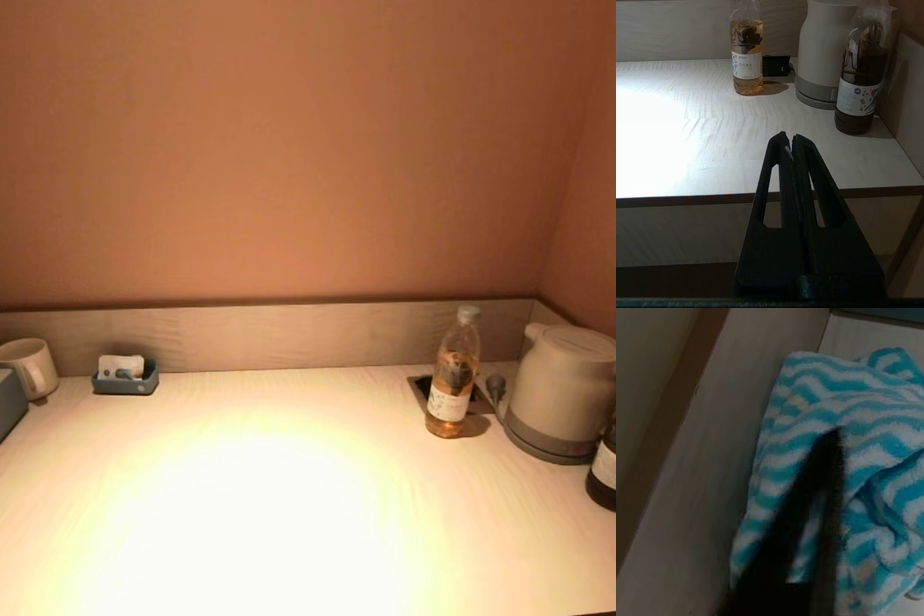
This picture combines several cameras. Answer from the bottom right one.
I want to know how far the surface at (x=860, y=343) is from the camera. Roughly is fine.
The camera is 42 centimeters from the surface at (x=860, y=343).
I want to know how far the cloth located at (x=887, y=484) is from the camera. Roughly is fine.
The camera is 25 centimeters from the cloth located at (x=887, y=484).
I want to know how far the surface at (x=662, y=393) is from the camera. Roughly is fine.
The camera is 27 centimeters from the surface at (x=662, y=393).
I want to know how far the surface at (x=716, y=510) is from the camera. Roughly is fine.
The camera is 31 centimeters from the surface at (x=716, y=510).
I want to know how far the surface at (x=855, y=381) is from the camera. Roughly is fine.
The camera is 29 centimeters from the surface at (x=855, y=381).
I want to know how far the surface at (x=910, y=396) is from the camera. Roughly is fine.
The camera is 26 centimeters from the surface at (x=910, y=396).
